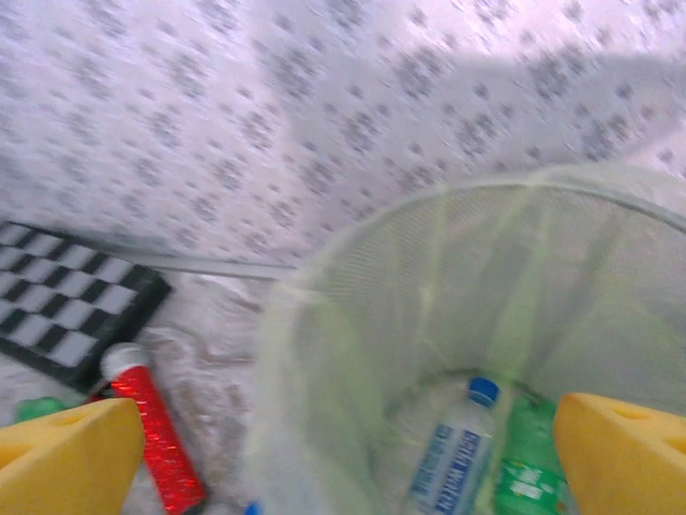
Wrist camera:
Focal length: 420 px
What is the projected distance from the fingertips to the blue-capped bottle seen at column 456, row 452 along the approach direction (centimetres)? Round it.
23 centimetres
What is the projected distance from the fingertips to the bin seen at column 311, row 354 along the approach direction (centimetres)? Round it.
12 centimetres
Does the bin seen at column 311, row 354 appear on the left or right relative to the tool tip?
Left
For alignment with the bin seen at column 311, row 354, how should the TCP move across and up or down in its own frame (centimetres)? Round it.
Left 2 centimetres, down 7 centimetres
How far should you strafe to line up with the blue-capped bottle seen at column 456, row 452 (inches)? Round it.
Right 4 inches
